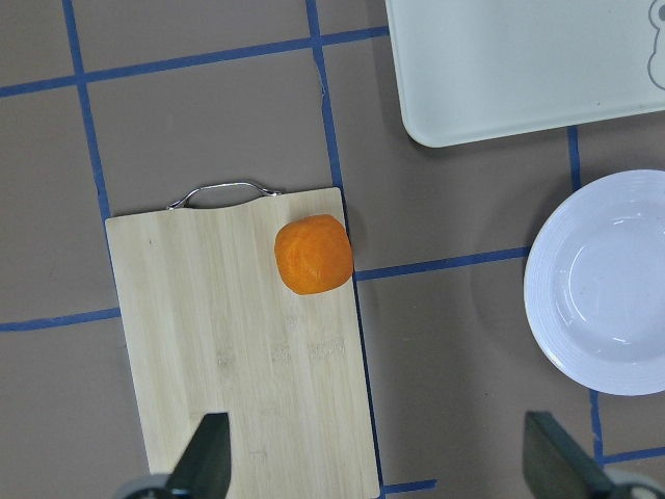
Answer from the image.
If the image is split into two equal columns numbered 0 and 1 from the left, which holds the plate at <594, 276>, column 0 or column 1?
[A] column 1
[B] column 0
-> A
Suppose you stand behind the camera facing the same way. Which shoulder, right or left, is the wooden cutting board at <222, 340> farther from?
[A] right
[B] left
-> A
